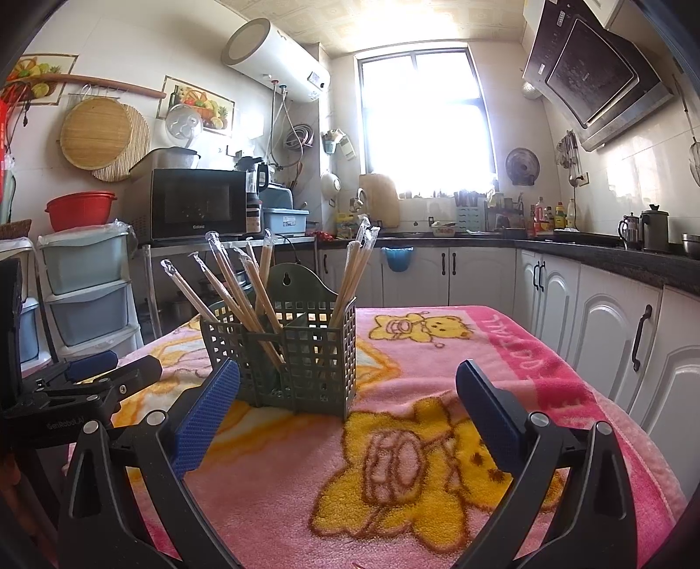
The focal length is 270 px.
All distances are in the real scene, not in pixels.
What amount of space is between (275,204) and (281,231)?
1.112 ft

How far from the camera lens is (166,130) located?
37.95 inches

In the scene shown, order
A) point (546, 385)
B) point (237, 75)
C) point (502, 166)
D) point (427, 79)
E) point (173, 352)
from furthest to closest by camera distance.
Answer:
point (427, 79) > point (502, 166) > point (237, 75) > point (173, 352) > point (546, 385)

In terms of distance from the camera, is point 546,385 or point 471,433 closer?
point 471,433

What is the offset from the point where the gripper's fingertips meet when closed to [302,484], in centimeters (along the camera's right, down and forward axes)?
(-3.8, 12.3, 4.5)

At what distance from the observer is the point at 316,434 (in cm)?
24.0

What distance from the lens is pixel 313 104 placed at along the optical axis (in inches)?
72.06

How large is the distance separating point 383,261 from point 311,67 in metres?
1.538

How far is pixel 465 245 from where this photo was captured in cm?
141.5

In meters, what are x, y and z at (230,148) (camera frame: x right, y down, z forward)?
(-0.738, -0.882, 1.422)

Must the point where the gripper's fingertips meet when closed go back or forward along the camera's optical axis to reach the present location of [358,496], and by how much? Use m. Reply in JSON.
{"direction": "forward", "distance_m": 0.032}

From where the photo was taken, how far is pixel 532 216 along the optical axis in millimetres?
1581

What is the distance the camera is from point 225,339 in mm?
279

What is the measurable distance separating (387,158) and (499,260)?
133.1 cm

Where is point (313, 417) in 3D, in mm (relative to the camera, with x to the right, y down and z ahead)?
(-37, 142, 269)

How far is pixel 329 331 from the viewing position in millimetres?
249

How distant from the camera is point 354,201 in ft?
6.075

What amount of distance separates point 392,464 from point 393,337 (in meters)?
0.305

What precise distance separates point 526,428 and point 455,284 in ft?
5.002

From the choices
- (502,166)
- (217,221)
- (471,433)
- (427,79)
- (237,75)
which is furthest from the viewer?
(427,79)

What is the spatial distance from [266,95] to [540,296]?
2205 mm

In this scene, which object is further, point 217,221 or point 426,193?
point 426,193

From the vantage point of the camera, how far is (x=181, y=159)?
78.2 cm

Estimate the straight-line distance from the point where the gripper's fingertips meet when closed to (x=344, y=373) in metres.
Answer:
0.136

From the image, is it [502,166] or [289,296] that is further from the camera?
[502,166]

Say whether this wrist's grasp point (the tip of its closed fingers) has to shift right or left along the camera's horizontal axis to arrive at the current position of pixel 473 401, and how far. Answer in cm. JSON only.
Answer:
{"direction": "right", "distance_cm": 4.7}

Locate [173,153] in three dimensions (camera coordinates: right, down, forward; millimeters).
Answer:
(-638, -494, 742)
